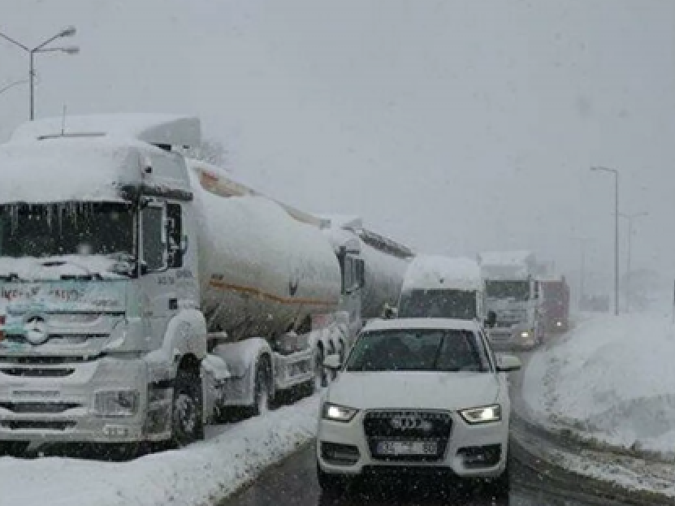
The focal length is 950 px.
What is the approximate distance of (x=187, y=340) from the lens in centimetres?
1155

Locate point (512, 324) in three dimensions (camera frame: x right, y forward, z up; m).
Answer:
(6.17, 34.09, -2.53)

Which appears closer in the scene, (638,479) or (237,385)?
(638,479)

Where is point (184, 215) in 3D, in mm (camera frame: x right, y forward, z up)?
(-1934, 11916, 473)

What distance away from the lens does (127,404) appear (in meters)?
10.3

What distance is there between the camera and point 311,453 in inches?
480

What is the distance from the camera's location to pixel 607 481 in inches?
410

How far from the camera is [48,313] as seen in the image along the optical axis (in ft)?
33.4

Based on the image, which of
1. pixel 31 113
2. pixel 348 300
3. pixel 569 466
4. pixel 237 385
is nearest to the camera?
pixel 569 466

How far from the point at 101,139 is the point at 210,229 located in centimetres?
211

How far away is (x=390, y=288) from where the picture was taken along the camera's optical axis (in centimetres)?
3006

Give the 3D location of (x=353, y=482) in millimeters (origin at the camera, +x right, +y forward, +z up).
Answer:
(166, 9852, -2379)

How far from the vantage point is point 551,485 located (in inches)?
401

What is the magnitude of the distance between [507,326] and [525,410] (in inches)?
649

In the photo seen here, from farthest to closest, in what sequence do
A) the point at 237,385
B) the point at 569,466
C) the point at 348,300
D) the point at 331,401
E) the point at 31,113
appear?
the point at 31,113
the point at 348,300
the point at 237,385
the point at 569,466
the point at 331,401

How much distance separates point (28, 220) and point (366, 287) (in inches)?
668

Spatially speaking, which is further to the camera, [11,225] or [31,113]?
[31,113]

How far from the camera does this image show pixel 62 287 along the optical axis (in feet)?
33.6

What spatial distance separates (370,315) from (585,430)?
13432 millimetres

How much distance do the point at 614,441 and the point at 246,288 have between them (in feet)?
18.9

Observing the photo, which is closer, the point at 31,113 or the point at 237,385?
the point at 237,385

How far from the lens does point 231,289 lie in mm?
13729

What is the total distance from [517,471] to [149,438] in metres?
4.24
